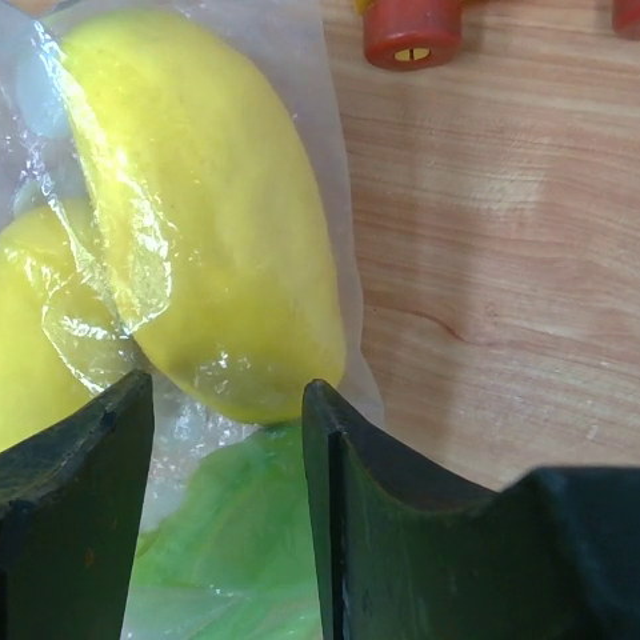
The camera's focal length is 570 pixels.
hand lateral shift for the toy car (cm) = 5 to the right
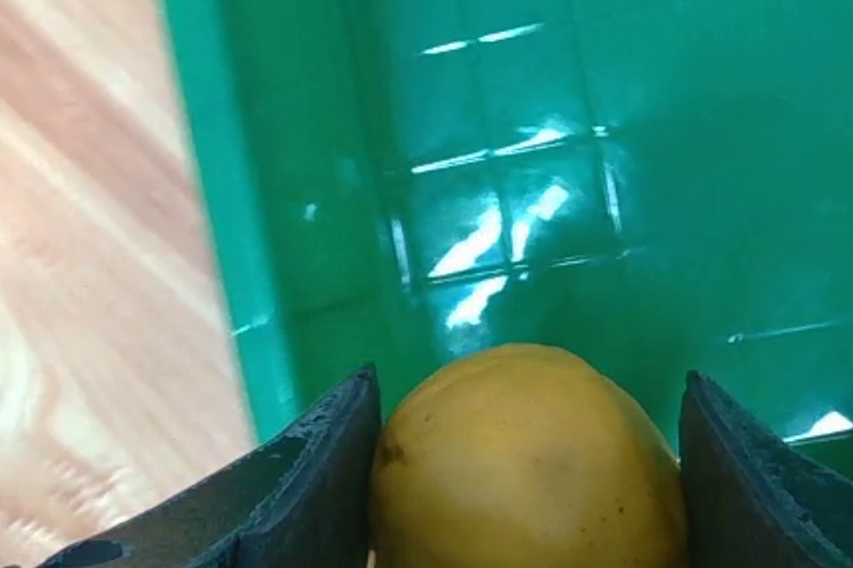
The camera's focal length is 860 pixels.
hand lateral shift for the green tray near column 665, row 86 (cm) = 3 to the right
